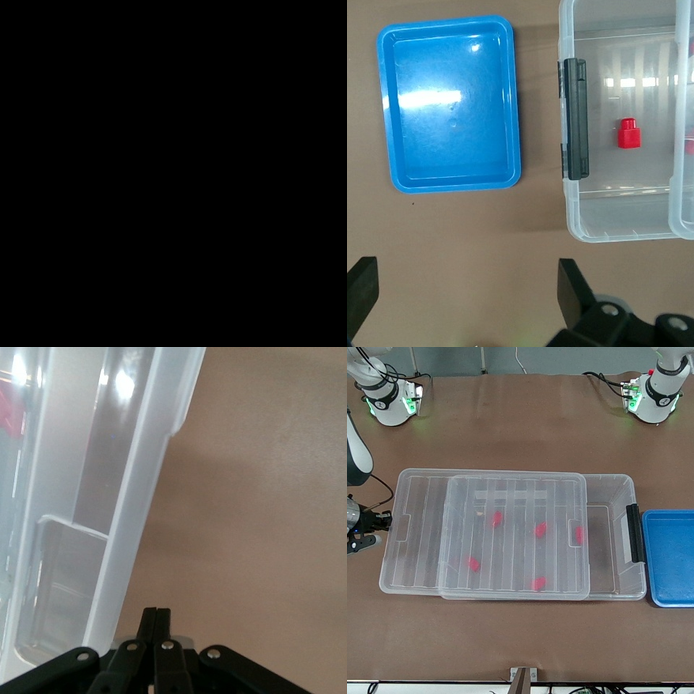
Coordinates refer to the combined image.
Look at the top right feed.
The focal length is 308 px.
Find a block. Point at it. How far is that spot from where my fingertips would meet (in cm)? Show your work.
Where the fingertips would meet: at (467, 276), depth ≈ 16.4 cm
Block: at (628, 134), depth ≈ 58.4 cm
Ahead = object depth − fingertip depth = 58.4 − 16.4 = 42.0 cm
Right of the fingertips ≈ 28.0 cm
Down from the fingertips ≈ -11.3 cm
Straight-line distance = √(ahead² + right² + down²) = √(42.0² + 28.0² + (-11.3)²) = 51.7 cm
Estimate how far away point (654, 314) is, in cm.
67.0
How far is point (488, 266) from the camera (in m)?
0.669
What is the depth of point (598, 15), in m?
0.518
